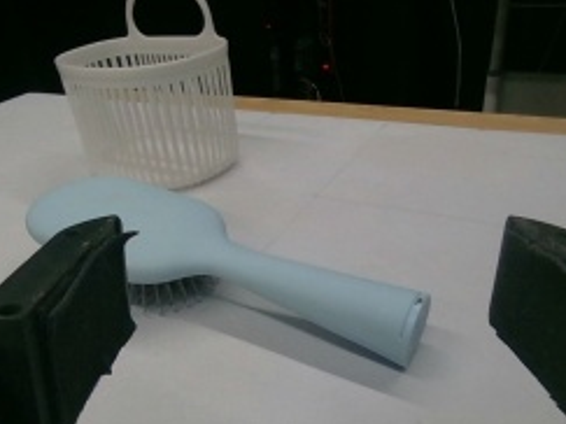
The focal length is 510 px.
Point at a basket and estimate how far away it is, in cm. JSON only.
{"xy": [147, 85], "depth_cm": 32.2}
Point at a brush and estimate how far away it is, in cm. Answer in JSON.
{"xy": [371, 311], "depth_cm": 20.0}
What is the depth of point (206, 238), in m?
0.246
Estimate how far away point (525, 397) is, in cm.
19.1
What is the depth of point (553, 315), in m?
0.083
